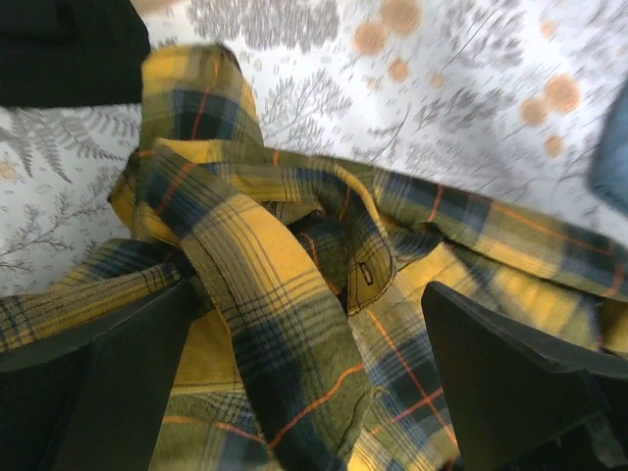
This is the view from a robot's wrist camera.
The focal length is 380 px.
closer to viewer the spot at pixel 240,394 vs the spot at pixel 385,214:
spot at pixel 240,394
camera distance difference the spot at pixel 577,75 vs the spot at pixel 391,418 (mm):
145
measured depth of the spot at pixel 515,98 (mm):
368
distance from the spot at pixel 385,214 to the spot at pixel 444,93 (mm):
160
est. distance the spot at pixel 240,394 to the spot at pixel 391,418 (mm):
119
